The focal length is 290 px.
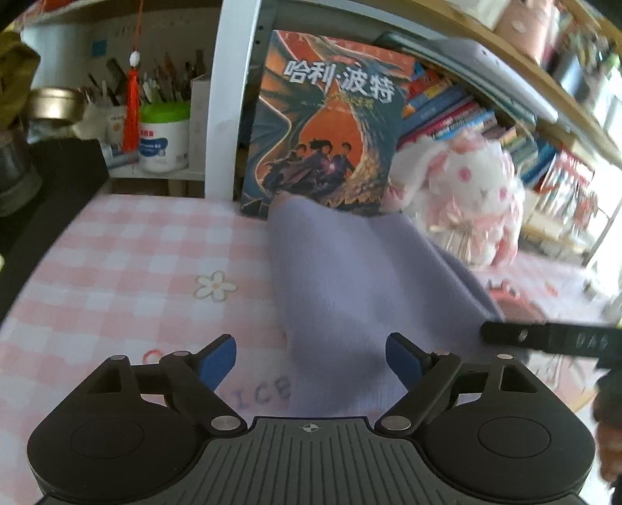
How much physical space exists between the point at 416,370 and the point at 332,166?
0.26 metres

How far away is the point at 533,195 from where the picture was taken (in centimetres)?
44.8

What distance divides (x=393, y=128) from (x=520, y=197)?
0.22 metres

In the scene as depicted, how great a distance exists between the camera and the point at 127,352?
0.18m

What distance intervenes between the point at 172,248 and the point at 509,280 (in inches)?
18.38

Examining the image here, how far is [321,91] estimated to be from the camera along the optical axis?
277mm

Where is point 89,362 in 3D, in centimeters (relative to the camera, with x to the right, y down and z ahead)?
(-16.7, 7.1, 16.2)

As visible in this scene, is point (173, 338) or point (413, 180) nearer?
point (173, 338)

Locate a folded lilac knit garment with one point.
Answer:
[350,280]

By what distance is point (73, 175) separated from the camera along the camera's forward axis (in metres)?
0.27

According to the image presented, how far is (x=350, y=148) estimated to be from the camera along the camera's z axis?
0.994 feet

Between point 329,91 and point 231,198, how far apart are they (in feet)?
0.59

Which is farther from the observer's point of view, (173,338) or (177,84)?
(177,84)

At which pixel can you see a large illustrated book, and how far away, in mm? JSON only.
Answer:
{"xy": [327, 140], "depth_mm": 301}

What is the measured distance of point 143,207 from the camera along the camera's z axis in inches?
12.53

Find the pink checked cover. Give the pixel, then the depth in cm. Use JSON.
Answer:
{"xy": [136, 264], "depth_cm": 24.8}

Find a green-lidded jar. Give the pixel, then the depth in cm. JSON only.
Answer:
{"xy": [163, 140], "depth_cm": 34.9}

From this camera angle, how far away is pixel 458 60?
28.8 centimetres

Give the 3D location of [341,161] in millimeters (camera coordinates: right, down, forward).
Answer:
(33, -120, 309)

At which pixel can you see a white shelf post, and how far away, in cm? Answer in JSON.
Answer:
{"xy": [229, 97], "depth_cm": 27.9}

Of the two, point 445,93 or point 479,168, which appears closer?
point 479,168

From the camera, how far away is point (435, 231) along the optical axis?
354 millimetres
